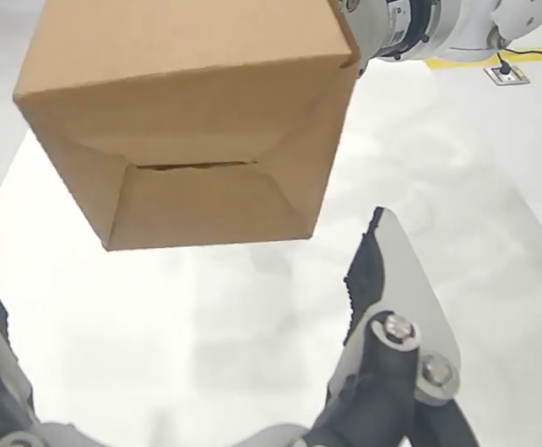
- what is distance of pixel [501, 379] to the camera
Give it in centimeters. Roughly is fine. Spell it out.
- thirty-six centimetres
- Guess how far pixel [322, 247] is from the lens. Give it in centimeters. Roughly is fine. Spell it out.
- forty-three centimetres
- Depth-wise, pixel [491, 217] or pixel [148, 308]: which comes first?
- pixel [148, 308]
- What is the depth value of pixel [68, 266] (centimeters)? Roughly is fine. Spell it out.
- thirty-nine centimetres
